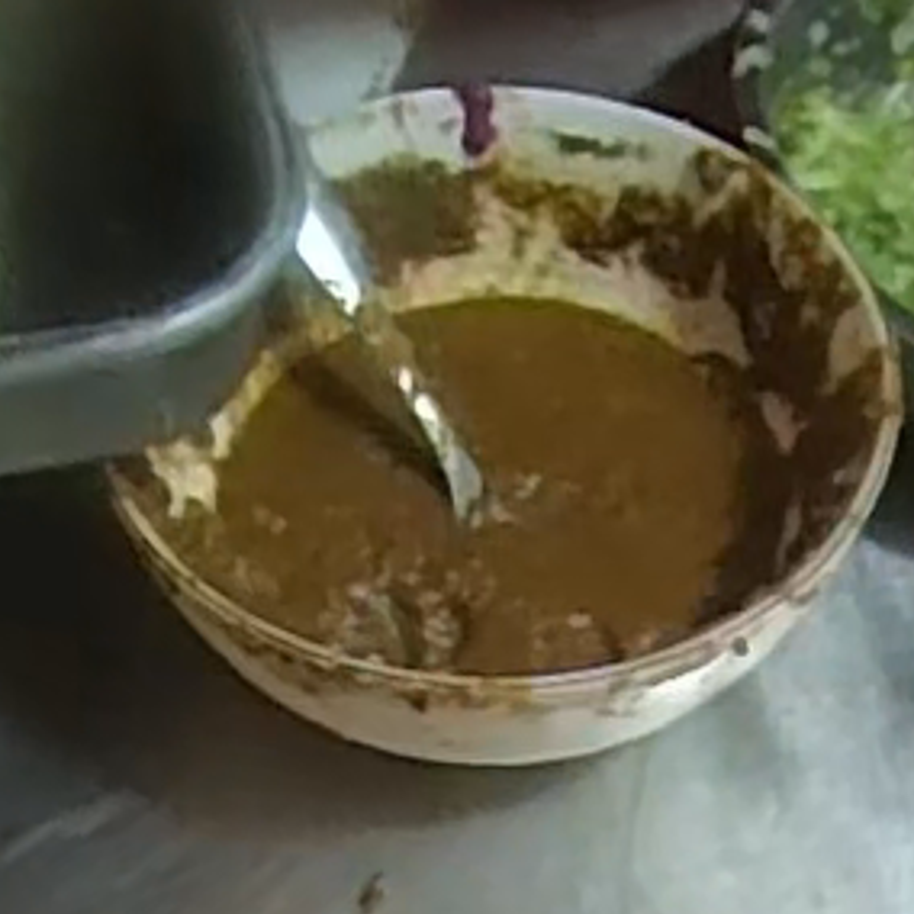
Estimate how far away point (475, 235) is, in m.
0.415
